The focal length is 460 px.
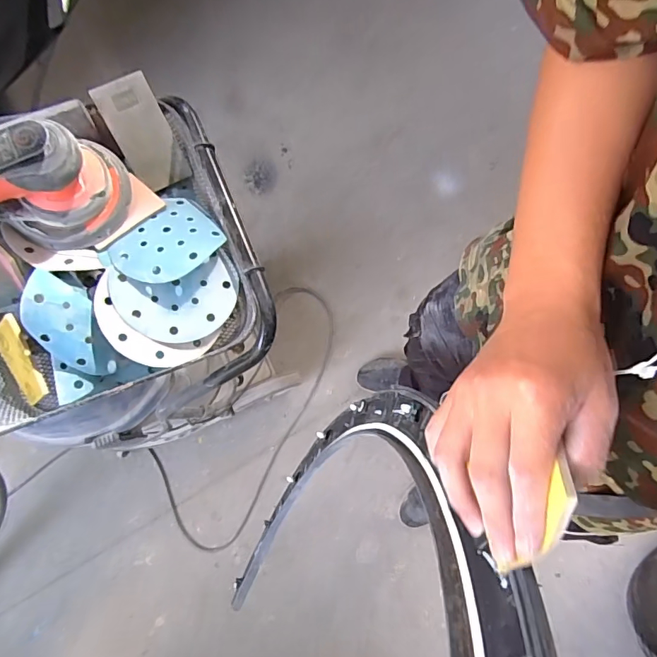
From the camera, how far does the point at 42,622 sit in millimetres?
1167

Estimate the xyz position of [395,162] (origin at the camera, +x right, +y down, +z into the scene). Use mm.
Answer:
(212, -525, 1462)

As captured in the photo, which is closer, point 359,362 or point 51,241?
point 51,241

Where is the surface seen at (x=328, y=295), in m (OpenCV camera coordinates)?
(-0.001, -0.098, 1.367)

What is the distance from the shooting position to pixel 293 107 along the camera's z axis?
5.188ft

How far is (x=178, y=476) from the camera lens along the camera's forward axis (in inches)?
49.09

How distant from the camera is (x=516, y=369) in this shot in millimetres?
248

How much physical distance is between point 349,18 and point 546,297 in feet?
5.79

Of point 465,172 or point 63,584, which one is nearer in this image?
point 63,584

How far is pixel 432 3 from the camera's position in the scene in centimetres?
156.4

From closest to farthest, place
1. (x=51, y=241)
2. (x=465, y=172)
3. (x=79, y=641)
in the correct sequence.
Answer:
(x=51, y=241) < (x=79, y=641) < (x=465, y=172)

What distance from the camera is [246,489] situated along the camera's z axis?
1.26m

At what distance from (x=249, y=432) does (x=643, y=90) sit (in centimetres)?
115.7

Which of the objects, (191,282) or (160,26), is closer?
(191,282)

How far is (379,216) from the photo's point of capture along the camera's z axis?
1422 mm

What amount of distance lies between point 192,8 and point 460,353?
5.403 ft

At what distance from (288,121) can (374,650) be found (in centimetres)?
157.1

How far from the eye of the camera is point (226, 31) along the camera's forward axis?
166.5cm

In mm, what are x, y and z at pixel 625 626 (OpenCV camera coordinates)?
(770, 774, 1171)

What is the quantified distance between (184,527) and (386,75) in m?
1.65

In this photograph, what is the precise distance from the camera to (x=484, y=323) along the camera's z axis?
19.58 inches

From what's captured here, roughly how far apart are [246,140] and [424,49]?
0.71 metres

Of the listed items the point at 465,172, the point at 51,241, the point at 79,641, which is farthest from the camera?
the point at 465,172
